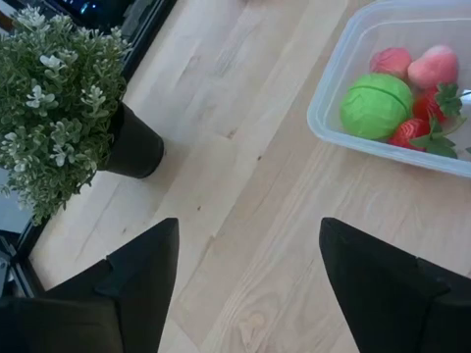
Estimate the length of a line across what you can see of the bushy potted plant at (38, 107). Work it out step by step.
True size ≈ 15.1 cm
Edge pixels: (8, 36), (75, 192)
Apparent size = √((75 - 8)² + (192 - 36)²) = 170 px
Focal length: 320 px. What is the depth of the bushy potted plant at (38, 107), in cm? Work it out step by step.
Depth = focal length · true size / apparent size = 320 · 15.1 / 170 = 28.4 cm
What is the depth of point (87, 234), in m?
0.441
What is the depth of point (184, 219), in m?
0.351
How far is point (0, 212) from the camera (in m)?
2.495
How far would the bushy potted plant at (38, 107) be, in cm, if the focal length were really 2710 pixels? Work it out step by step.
Depth = focal length · true size / apparent size = 2710 · 15.1 / 170 = 240.7 cm
